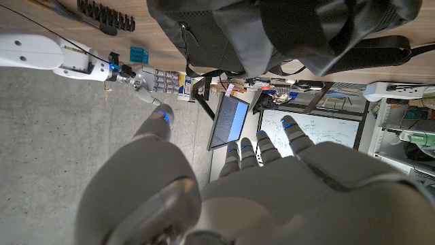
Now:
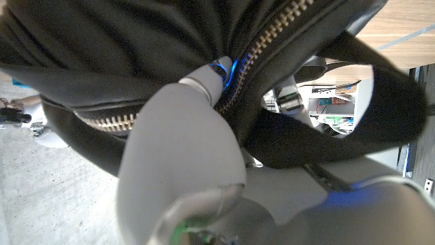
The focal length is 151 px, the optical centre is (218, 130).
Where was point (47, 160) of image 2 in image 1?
[133, 123]
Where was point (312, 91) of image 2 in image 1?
[388, 88]
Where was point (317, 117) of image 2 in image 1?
[398, 132]
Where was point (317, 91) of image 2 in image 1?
[394, 88]
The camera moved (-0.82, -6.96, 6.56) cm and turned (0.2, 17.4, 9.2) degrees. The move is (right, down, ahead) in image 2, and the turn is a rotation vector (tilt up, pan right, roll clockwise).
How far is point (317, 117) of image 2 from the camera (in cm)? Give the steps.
Same point in image 1: (398, 132)
Lens distortion: small
Without the rotation = (398, 132) rotated by (-0.2, -17.4, -9.2) degrees = (313, 113)
Disparity in x = 313 − 317 = -4 px, too small to triangulate
Depth ≈ 212.9 cm
